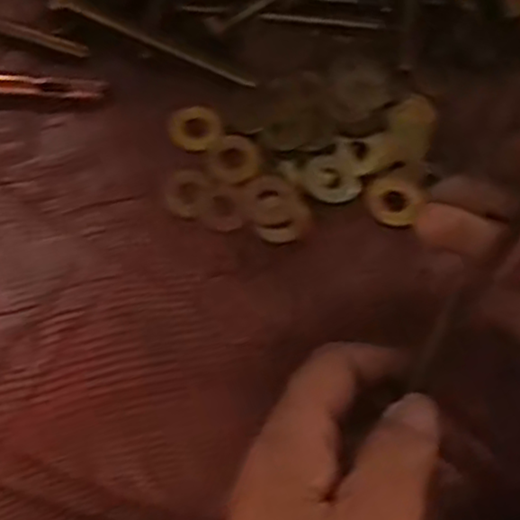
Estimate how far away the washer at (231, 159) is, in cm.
31.6
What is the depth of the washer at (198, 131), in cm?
32.2
